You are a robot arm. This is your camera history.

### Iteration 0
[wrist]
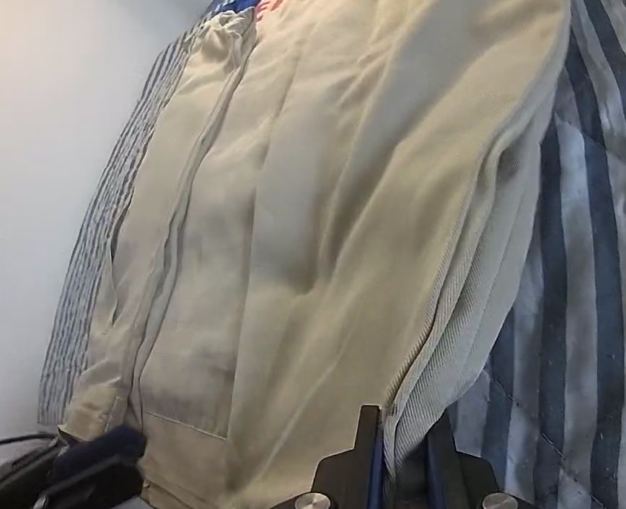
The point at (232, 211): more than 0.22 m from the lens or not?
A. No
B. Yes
B

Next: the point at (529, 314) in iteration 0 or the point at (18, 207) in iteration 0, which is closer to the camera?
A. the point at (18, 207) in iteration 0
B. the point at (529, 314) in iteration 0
B

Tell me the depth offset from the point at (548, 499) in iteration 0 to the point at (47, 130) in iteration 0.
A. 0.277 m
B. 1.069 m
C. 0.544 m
C


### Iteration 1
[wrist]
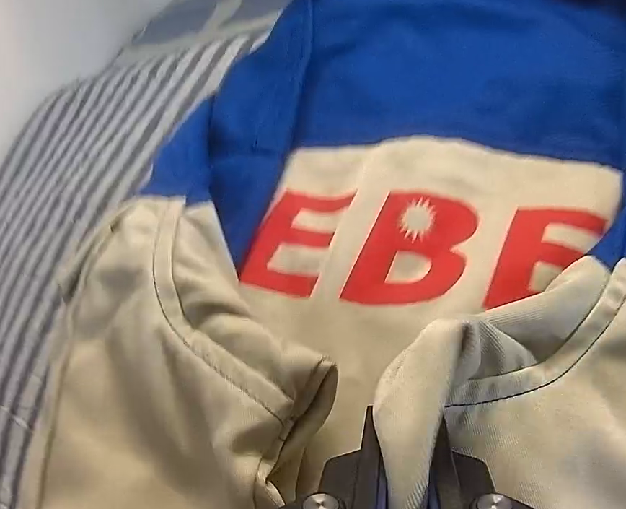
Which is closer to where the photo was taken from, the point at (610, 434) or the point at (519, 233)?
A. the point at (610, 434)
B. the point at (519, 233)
A

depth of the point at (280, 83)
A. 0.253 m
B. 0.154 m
A

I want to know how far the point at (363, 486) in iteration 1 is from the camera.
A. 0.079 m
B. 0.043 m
A

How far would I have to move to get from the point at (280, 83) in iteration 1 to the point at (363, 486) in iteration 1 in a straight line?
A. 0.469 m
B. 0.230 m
B


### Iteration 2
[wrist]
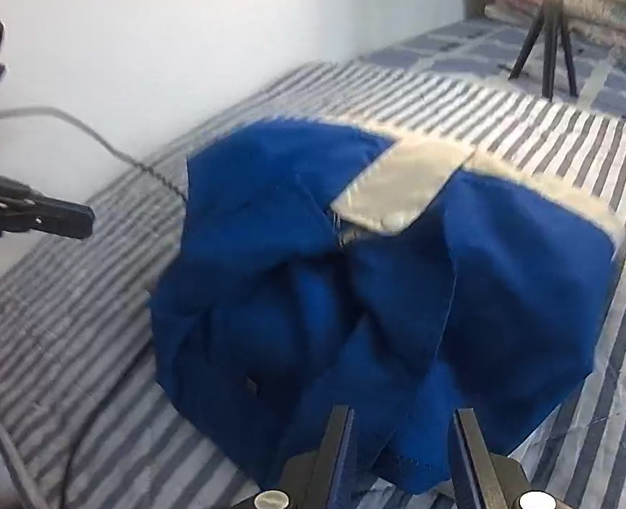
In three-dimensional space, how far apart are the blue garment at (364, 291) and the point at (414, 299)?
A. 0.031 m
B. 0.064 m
A

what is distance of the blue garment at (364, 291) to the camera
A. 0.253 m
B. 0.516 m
A

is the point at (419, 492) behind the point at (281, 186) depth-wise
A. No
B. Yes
A

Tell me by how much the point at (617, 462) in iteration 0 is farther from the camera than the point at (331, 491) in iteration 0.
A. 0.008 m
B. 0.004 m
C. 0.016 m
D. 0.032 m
D

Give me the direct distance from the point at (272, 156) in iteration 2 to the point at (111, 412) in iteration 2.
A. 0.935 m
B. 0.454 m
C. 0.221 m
C

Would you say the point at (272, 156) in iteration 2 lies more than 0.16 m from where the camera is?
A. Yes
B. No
A

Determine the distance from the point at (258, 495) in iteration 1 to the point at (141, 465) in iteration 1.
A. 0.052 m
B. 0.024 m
A

